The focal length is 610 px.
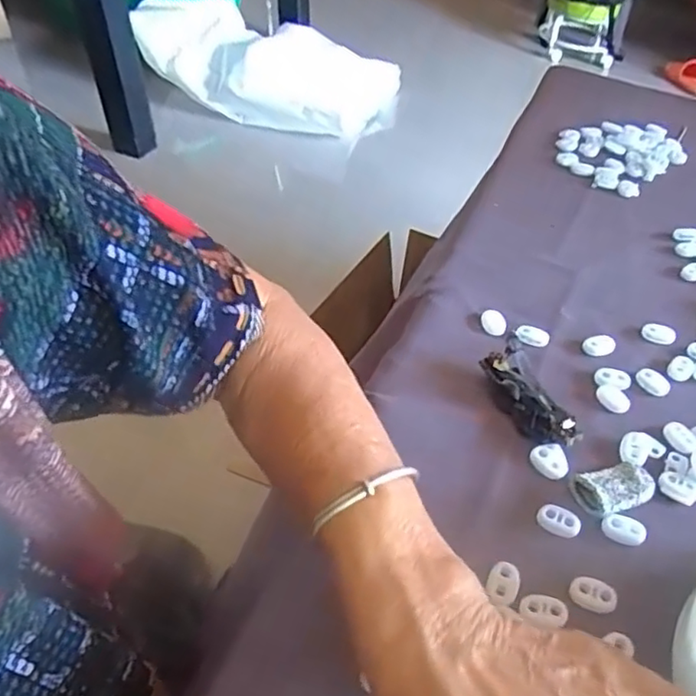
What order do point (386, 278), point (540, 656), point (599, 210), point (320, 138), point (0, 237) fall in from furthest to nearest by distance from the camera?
1. point (320, 138)
2. point (386, 278)
3. point (599, 210)
4. point (0, 237)
5. point (540, 656)

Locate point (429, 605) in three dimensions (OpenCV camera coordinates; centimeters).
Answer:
(2.9, 9.0, 20.3)

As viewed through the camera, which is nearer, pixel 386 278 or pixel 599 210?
pixel 599 210

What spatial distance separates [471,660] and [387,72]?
69.84 inches

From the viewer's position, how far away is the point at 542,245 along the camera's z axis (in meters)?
0.485

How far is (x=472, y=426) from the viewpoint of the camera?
351mm

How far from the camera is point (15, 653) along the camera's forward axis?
0.220m

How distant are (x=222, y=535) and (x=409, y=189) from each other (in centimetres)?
160.5

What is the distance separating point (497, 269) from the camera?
1.501 ft

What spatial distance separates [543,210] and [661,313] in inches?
5.96

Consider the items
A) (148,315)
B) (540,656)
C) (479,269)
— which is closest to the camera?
(540,656)

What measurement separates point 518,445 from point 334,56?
5.592ft

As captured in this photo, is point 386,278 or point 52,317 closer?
point 52,317

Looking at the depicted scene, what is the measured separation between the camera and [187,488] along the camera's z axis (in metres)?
0.619

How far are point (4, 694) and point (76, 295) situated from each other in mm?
141

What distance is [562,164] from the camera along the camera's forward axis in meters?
0.596

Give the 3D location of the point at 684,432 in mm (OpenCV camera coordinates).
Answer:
(202, 50, 338)

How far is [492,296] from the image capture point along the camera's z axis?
43.3cm

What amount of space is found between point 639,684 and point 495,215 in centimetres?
40.5

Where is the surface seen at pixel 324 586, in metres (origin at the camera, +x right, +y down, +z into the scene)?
(-0.010, 0.106, 0.262)

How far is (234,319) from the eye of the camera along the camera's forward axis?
281mm

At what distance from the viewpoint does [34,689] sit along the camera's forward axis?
0.225 m

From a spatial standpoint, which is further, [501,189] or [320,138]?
[320,138]
